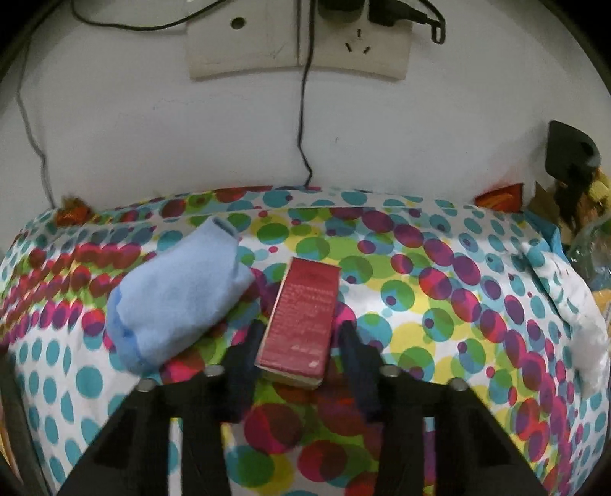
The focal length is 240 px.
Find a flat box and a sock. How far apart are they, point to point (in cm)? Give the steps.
Flat box: pixel (302, 317), depth ≈ 10.4 cm
Sock: pixel (172, 301), depth ≈ 9.9 cm
Offset in the image plane ≈ 6.2 cm
Depth offset = 10.4 - 9.9 = 0.5 cm
Total distance = sqrt(offset in the image plane^2 + depth offset^2) = sqrt(6.2^2 + 0.5^2) = 6.2 cm
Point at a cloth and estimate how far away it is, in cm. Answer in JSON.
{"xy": [439, 298], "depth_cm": 14.3}
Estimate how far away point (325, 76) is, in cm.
13.8
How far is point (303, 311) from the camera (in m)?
0.106
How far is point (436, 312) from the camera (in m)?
0.136
